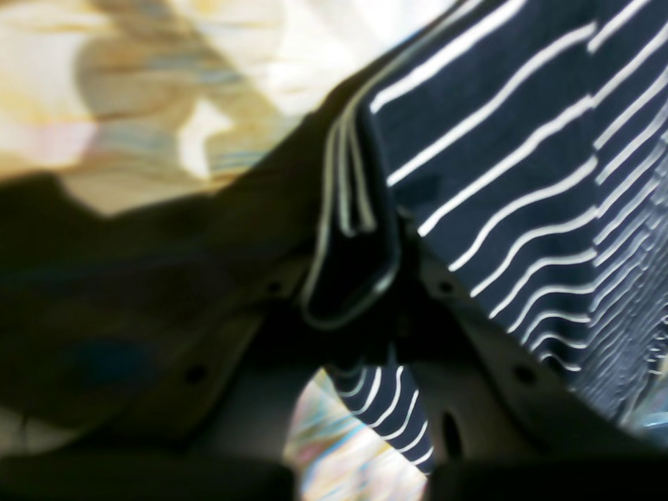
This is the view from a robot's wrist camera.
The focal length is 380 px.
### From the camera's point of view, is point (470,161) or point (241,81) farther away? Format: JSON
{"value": "point (470,161)"}

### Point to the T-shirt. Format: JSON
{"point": [542, 175]}

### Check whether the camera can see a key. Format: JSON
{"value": false}

